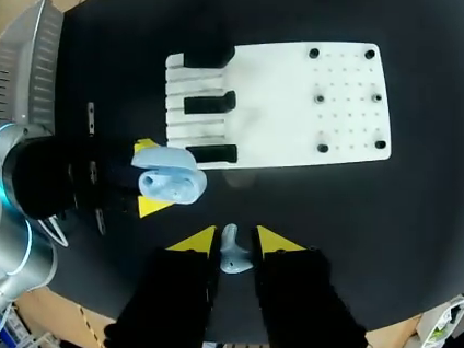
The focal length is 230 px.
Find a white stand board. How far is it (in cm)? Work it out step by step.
Position in the image: (309, 109)
Opposite edges: (274, 44), (280, 166)
Size in pixels = sqrt((280 - 274)^2 + (166 - 44)^2) = 122 px
Actual size ≈ 15.5 cm
Depth = focal length * actual size / size in pixels = 230 * 15.5 / 122 = 29.2 cm
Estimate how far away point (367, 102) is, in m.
0.27
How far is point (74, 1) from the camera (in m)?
1.15
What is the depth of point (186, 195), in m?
0.16
